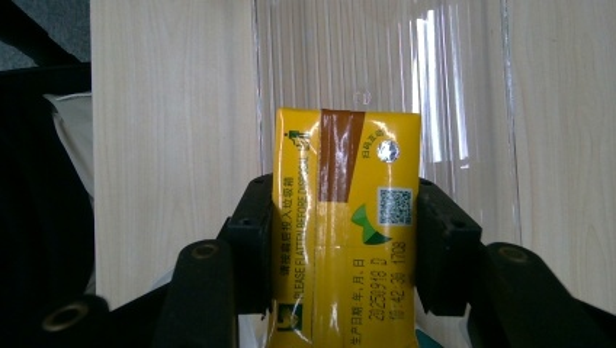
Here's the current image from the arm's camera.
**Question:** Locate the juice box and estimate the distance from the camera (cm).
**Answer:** column 345, row 218, 7 cm

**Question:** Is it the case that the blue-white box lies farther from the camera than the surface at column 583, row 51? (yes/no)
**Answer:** not in the image

